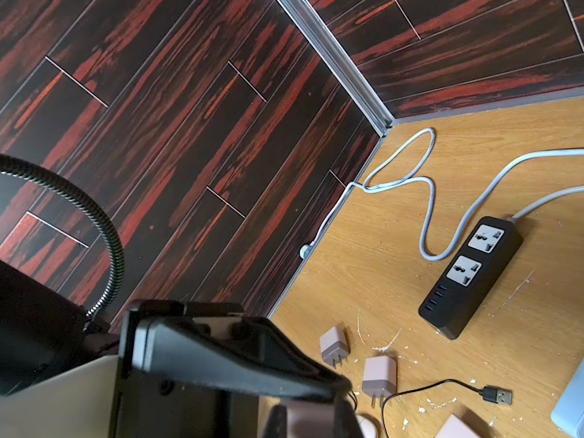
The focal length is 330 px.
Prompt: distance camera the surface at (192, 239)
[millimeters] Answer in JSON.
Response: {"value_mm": 728}

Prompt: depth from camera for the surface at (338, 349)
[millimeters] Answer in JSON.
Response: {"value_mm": 507}

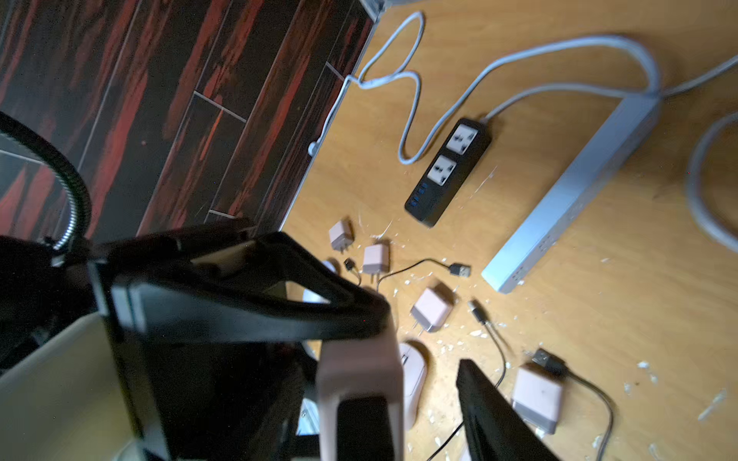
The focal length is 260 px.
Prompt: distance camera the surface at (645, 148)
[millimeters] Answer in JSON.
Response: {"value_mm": 267}

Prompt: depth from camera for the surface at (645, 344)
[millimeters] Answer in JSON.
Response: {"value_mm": 236}

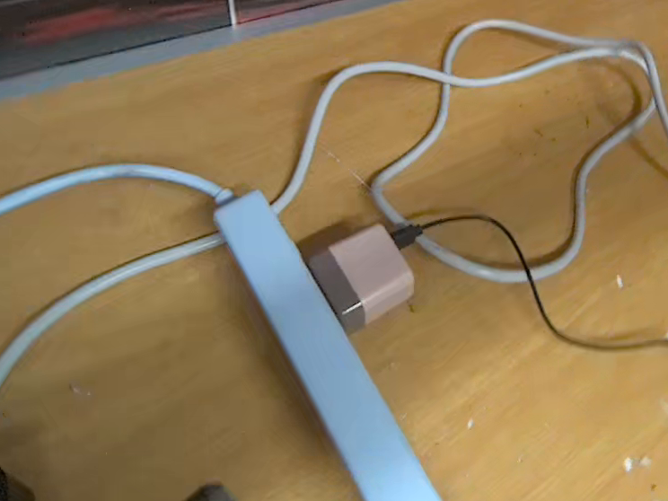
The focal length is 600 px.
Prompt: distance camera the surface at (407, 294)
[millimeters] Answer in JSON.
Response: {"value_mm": 346}

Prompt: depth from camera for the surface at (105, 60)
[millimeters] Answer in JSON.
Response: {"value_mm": 477}

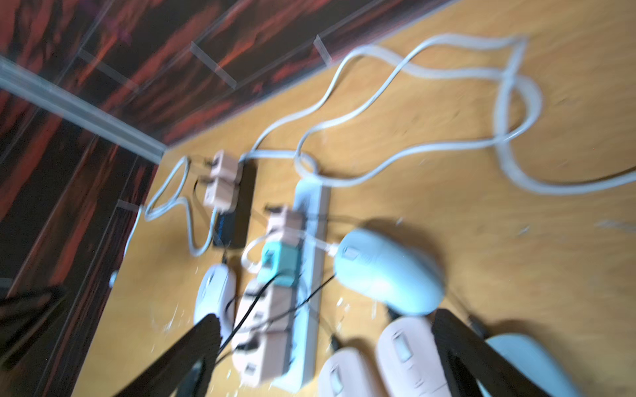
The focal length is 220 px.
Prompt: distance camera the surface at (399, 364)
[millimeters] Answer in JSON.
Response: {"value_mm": 187}

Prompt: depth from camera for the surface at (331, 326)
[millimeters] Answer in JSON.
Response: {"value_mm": 258}

